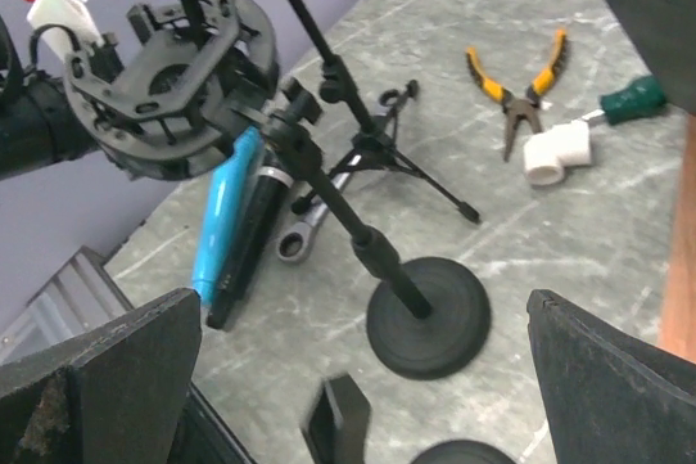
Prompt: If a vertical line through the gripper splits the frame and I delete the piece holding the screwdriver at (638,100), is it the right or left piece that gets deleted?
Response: right

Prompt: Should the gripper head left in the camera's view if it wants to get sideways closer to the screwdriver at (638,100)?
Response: no

